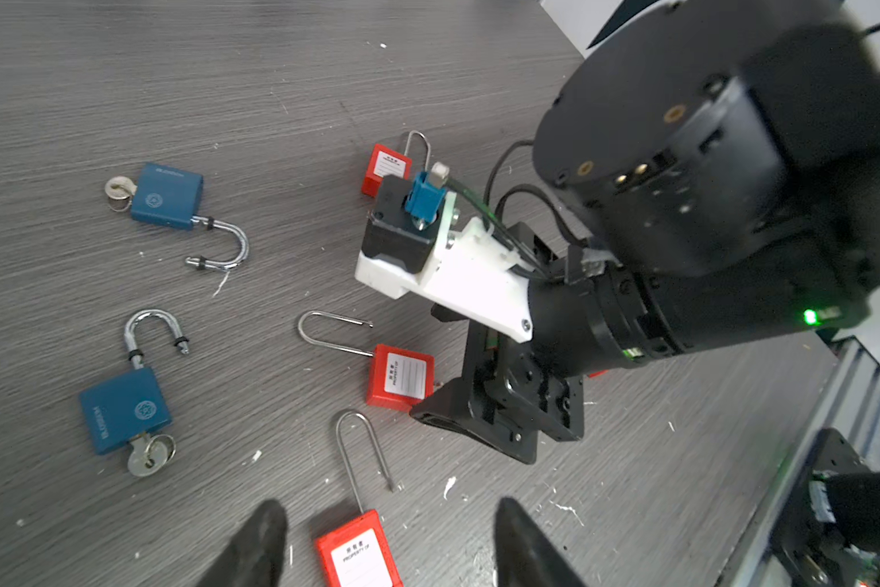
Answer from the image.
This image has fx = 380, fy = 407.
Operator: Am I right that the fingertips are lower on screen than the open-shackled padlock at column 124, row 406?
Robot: Yes.
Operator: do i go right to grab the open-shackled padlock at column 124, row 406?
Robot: No.
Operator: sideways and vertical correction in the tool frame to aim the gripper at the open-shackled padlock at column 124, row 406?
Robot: 15 centimeters left; 6 centimeters down.
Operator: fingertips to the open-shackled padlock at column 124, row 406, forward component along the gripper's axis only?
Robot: 11 centimeters.
